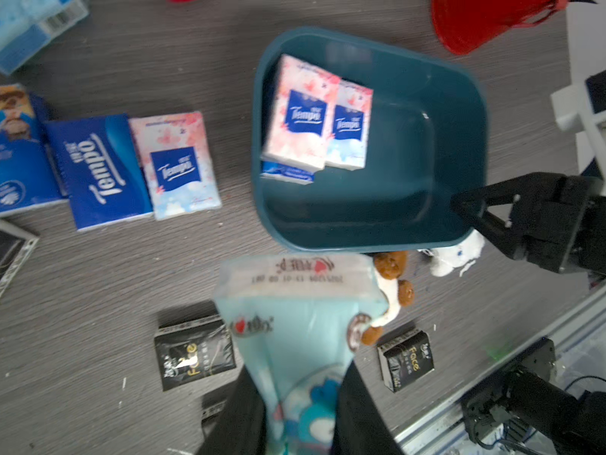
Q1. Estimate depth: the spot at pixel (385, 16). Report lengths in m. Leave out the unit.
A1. 0.282

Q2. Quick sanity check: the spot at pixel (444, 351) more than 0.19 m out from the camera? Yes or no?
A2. Yes

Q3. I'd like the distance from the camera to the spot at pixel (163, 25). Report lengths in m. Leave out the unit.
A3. 0.205

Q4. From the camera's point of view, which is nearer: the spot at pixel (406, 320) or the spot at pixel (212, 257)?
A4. spot at pixel (212, 257)

